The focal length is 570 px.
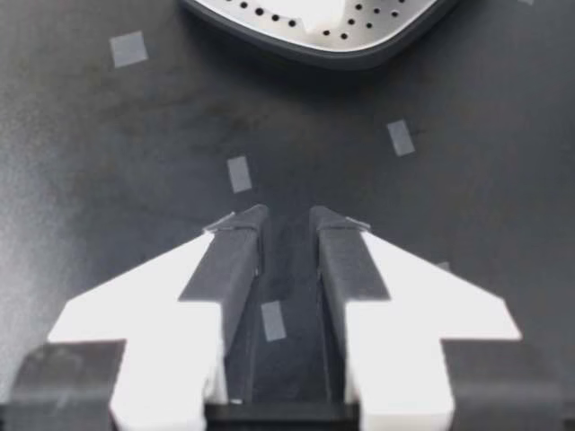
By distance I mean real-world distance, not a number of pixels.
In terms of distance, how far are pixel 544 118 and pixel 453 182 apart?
0.06 m

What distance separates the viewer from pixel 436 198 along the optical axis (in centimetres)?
30.2

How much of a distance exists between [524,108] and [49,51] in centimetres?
26.9

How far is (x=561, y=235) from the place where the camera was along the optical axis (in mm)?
295

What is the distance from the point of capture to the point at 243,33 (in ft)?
0.96

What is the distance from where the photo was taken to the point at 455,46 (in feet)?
1.05

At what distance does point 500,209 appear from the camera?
0.981 ft

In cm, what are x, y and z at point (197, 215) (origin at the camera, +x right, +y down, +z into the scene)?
(-4.7, -0.4, 30.5)

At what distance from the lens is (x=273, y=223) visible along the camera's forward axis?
0.30 metres

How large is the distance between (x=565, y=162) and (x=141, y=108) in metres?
0.23

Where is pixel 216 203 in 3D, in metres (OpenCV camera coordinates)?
(-0.036, -0.011, 0.306)

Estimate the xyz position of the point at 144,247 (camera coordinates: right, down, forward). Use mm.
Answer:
(-74, 12, 303)

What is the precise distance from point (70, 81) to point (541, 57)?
26.5cm

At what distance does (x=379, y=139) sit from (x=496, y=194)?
0.222 ft

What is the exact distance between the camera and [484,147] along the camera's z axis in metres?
0.31

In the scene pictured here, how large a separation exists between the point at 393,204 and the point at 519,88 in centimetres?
9.7

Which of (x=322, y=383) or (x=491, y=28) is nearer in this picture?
(x=322, y=383)

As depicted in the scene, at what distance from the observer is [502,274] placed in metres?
0.29

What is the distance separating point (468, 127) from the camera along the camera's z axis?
1.018 feet

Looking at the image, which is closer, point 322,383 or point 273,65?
point 322,383
